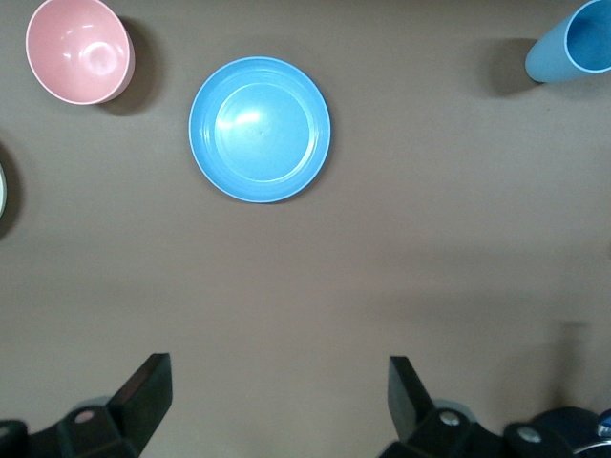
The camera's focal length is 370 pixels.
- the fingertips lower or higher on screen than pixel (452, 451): higher
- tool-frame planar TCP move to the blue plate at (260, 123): 5.4 centimetres to the left, then 16.9 centimetres up
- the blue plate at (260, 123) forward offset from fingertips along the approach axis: 38.7 centimetres
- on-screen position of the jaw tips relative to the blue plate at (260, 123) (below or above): below
